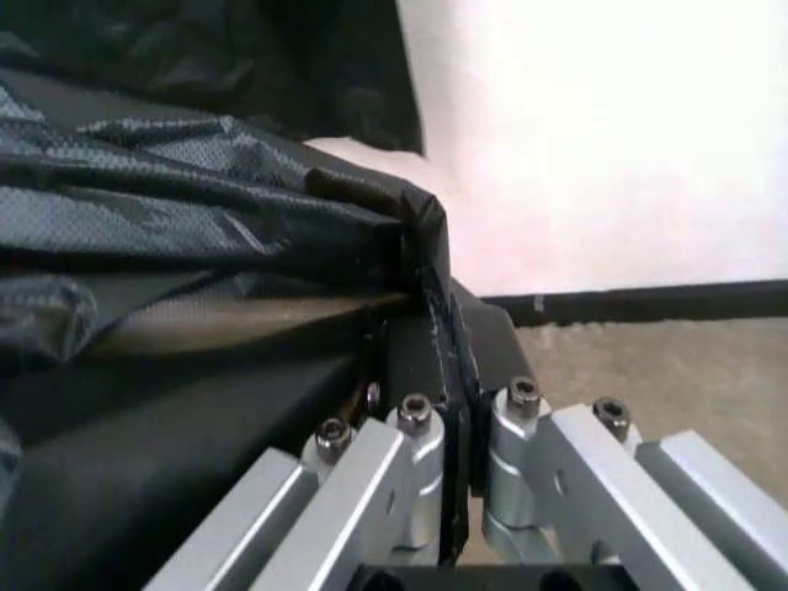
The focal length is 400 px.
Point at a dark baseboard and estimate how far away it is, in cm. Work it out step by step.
Location: (665, 303)
Edge pixels: (635, 289), (637, 322)
Size in pixels = sqrt((637 - 635)**2 + (322 - 289)**2) = 33 px
Real size ~ 4.4 cm
Distance from the camera = focal length * real size / size in pixels = 400 * 4.4 / 33 = 53.3 cm
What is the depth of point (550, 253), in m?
0.491
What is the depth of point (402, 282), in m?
0.136
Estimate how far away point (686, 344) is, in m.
0.512
